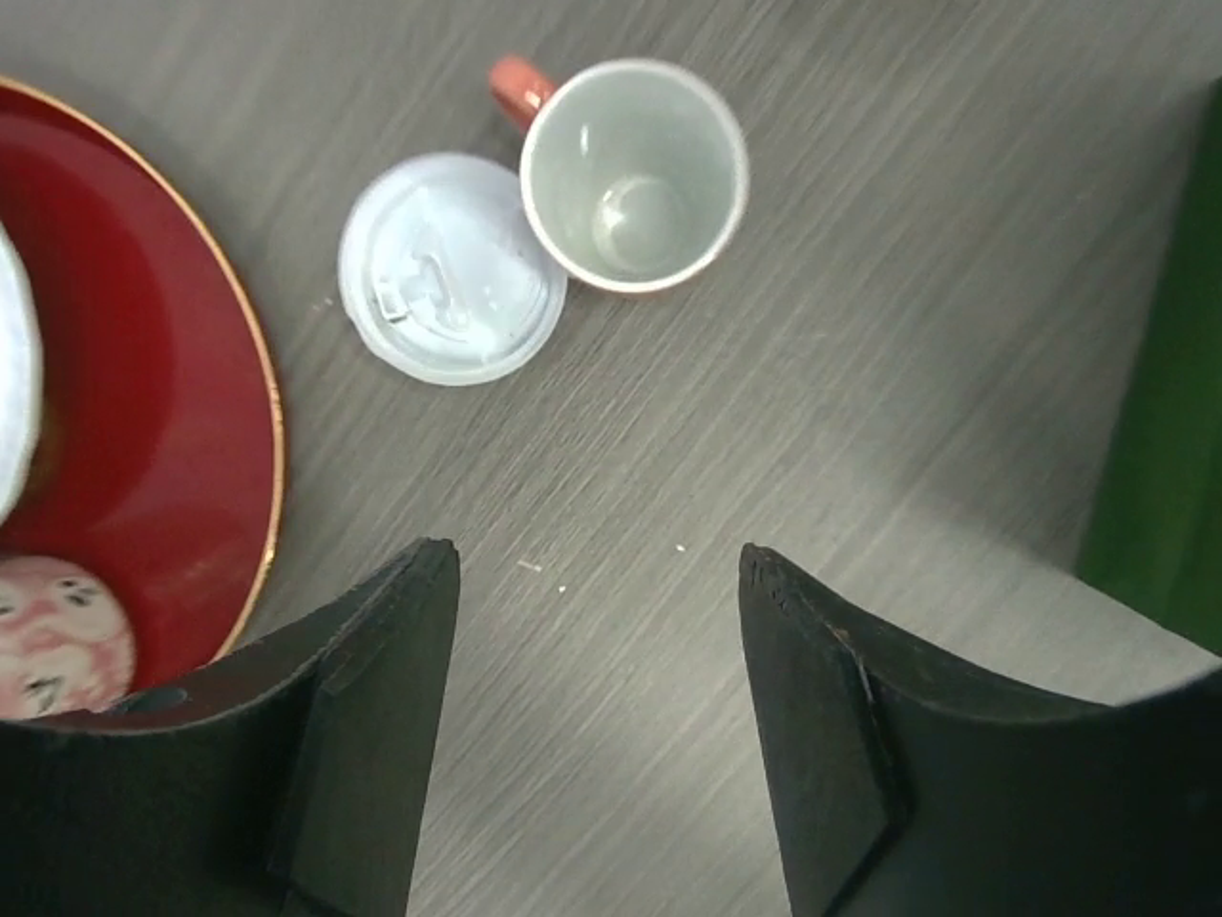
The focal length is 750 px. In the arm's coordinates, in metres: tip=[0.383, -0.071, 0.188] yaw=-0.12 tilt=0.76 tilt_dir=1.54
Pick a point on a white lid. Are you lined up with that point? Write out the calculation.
White lid: pixel (453, 268)
Spot straight below the gripper: (632, 456)
Gap right in the picture: about -0.075 m
Gap up in the picture: about 0.079 m
Picture right, in the arm's axes = (cos(yaw), sin(yaw)) = (cos(-0.12), sin(-0.12)) = (0.993, -0.120)
Picture up, in the arm's axes = (-sin(yaw), cos(yaw)) = (0.120, 0.993)
Move = gap right * picture right + gap up * picture up = -0.075 * (0.993, -0.120) + 0.079 * (0.120, 0.993) = (-0.065, 0.087) m
Goal = tip + move = (0.383, -0.071) + (-0.065, 0.087) = (0.318, 0.016) m
Distance to move = sqrt((-0.065)^2 + 0.087^2) = 0.109 m
Lined up (within 0.02 m)? 0.109 >= 0.02, so no
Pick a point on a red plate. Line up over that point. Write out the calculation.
Red plate: pixel (172, 383)
Spot straight below the gripper: (632, 456)
Gap right in the picture: about -0.203 m
Gap up in the picture: about 0.031 m
Picture right, in the arm's axes = (cos(yaw), sin(yaw)) = (cos(-0.12), sin(-0.12)) = (0.993, -0.120)
Picture up, in the arm's axes = (-sin(yaw), cos(yaw)) = (0.120, 0.993)
Move = gap right * picture right + gap up * picture up = -0.203 * (0.993, -0.120) + 0.031 * (0.120, 0.993) = (-0.198, 0.055) m
Goal = tip + move = (0.383, -0.071) + (-0.198, 0.055) = (0.185, -0.016) m
Distance to move = sqrt((-0.198)^2 + 0.055^2) = 0.205 m
Lined up before the move (within 0.02 m)? 0.205 >= 0.02, so no
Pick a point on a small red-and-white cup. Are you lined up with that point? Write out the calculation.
Small red-and-white cup: pixel (634, 176)
Spot straight below the gripper: (632, 456)
Gap right in the picture: about 0.000 m
Gap up in the picture: about 0.115 m
Picture right, in the arm's axes = (cos(yaw), sin(yaw)) = (cos(-0.12), sin(-0.12)) = (0.993, -0.120)
Picture up, in the arm's axes = (-sin(yaw), cos(yaw)) = (0.120, 0.993)
Move = gap right * picture right + gap up * picture up = 0.000 * (0.993, -0.120) + 0.115 * (0.120, 0.993) = (0.014, 0.114) m
Goal = tip + move = (0.383, -0.071) + (0.014, 0.114) = (0.397, 0.043) m
Distance to move = sqrt(0.014^2 + 0.114^2) = 0.115 m
Lined up (within 0.02 m)? 0.115 >= 0.02, so no
